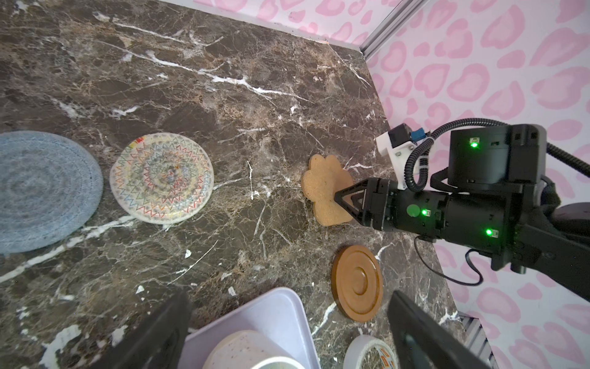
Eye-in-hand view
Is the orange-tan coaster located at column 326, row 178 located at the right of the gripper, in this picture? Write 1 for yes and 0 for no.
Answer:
1
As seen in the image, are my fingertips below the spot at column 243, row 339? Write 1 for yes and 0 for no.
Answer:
0.
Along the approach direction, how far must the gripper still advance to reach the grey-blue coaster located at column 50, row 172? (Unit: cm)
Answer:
About 12.3 cm.
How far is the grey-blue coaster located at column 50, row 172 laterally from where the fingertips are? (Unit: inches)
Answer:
For the grey-blue coaster located at column 50, row 172: 8.9 in left.
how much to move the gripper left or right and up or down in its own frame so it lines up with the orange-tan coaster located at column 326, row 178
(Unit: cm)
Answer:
The sideways and vertical offset from the gripper's axis to the orange-tan coaster located at column 326, row 178 is 7.5 cm right and 7.0 cm down.
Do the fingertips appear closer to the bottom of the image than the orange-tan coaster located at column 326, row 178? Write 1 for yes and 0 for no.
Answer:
1.
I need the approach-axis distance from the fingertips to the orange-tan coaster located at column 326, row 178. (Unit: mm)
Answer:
About 272 mm.
